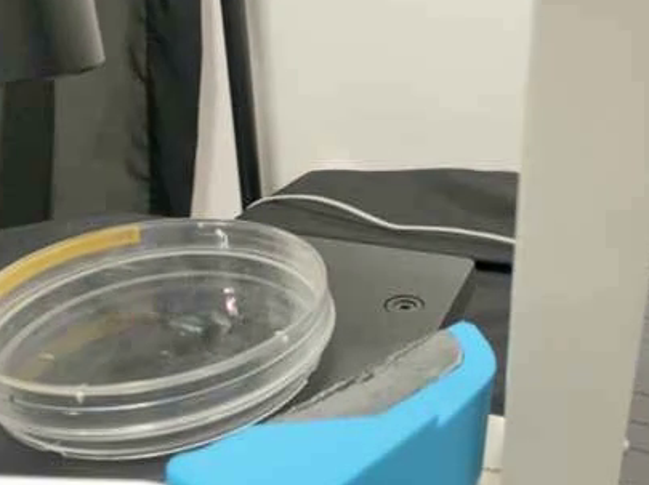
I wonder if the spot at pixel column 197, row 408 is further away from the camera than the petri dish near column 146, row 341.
No.
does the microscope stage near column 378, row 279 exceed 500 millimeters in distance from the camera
No.
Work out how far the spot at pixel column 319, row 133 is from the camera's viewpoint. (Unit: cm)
Around 91.3 centimeters.
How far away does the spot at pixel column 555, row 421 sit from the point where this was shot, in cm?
Around 12.6 centimeters.
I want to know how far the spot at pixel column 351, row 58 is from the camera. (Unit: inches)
Around 33.6 inches.
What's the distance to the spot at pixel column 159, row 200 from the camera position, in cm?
Around 104.9 centimeters.
